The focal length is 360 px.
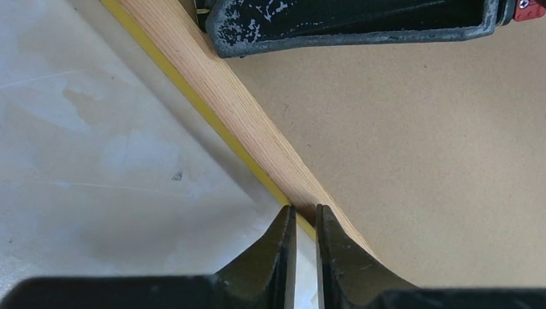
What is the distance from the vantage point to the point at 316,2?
10.3 centimetres

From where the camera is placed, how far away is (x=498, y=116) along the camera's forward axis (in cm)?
21.5

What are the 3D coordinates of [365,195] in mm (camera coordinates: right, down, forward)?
(46, 20, 175)

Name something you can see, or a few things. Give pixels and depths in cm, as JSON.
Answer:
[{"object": "rail", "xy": [196, 59], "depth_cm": 12.3}]

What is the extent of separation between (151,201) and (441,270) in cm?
17.1

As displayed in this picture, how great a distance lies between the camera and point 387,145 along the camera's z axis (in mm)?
178

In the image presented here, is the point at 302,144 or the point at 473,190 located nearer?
the point at 302,144

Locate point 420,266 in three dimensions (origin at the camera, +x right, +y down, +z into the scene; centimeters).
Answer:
(8.5, 6.5, 19.9)

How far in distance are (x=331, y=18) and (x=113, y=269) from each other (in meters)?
0.12

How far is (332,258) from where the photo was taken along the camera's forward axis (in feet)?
0.29

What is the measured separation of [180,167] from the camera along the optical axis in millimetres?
143

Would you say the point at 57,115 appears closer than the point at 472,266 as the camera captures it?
Yes

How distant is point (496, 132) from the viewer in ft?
0.71

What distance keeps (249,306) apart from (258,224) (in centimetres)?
11.9

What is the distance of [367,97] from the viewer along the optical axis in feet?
0.55

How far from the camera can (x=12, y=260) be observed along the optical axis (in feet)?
0.41

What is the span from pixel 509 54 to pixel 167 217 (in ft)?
0.70
